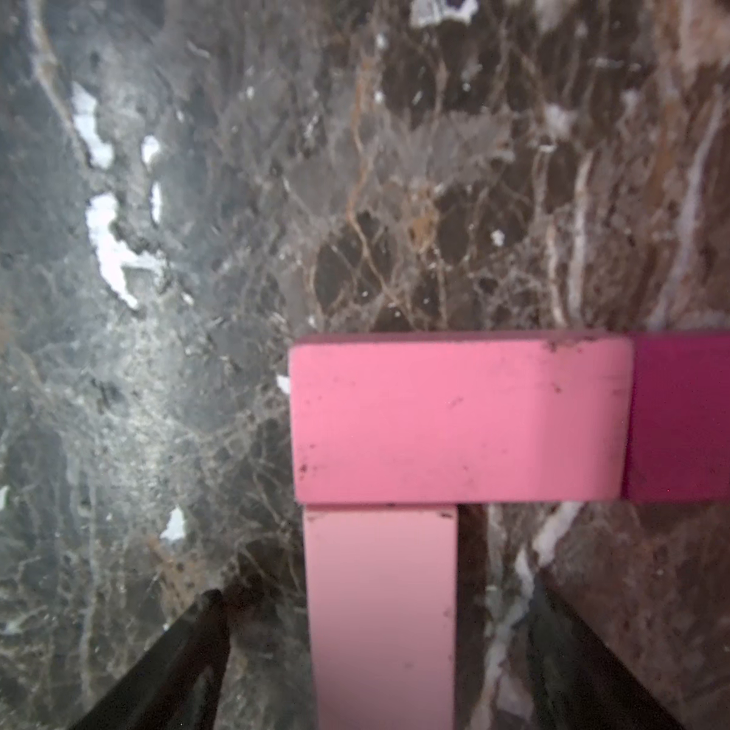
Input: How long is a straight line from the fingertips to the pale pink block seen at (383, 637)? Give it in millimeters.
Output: 13 mm.
